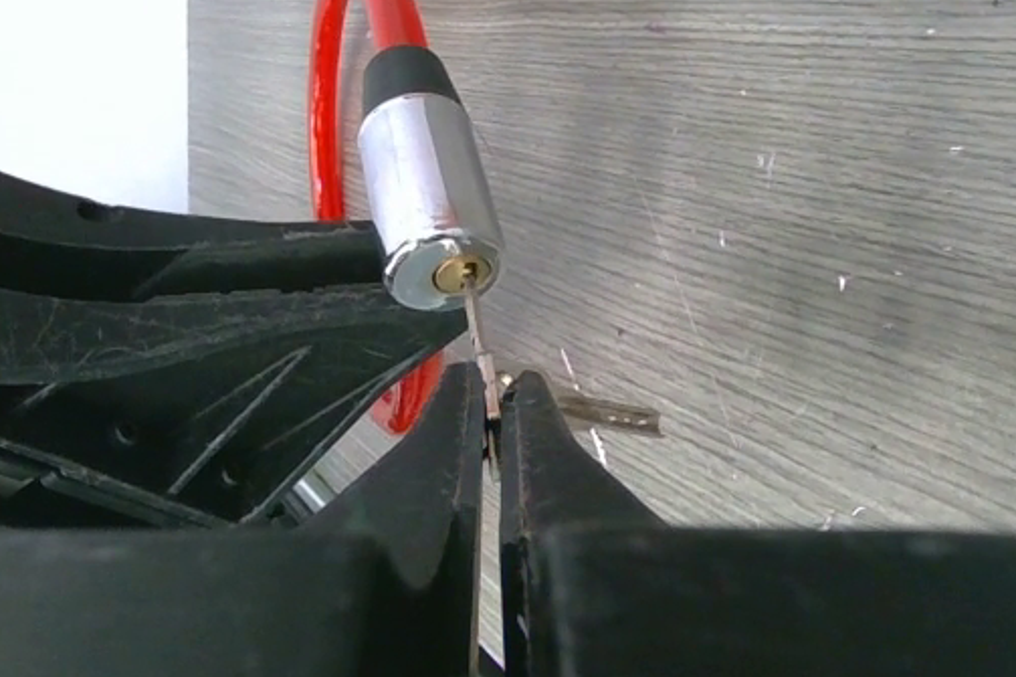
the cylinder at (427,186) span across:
1 inch
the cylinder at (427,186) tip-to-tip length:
2 inches
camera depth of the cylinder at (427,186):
7 inches
